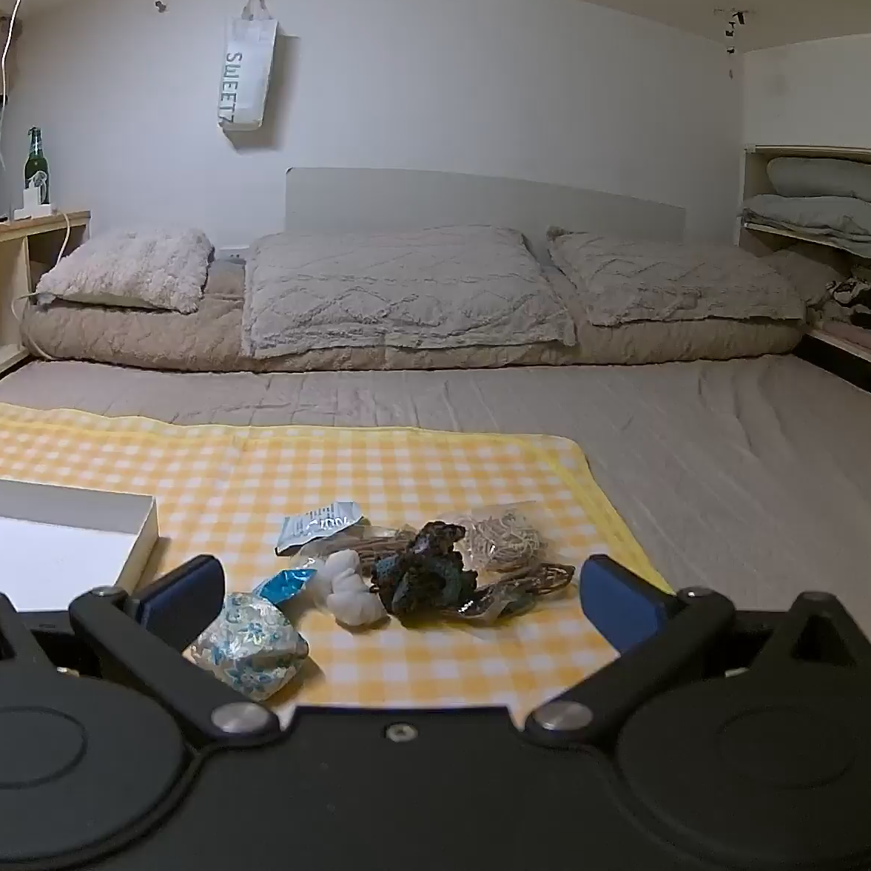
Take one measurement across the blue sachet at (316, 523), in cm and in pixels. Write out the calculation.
True size ≈ 9.4 cm
Edges: (275, 542), (357, 505)
Size in pixels = √((357 − 275)² + (542 − 505)²) = 90 px
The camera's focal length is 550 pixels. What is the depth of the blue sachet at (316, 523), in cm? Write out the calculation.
Depth = focal length × true size ÷ size in pixels = 550 × 9.4 ÷ 90 = 57.4 cm
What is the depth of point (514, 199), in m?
1.386
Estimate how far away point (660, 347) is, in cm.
117.0
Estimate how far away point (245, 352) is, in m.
1.043
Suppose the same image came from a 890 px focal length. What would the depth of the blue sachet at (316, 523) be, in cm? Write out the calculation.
Depth = focal length × true size ÷ size in pixels = 890 × 9.4 ÷ 90 = 93.0 cm
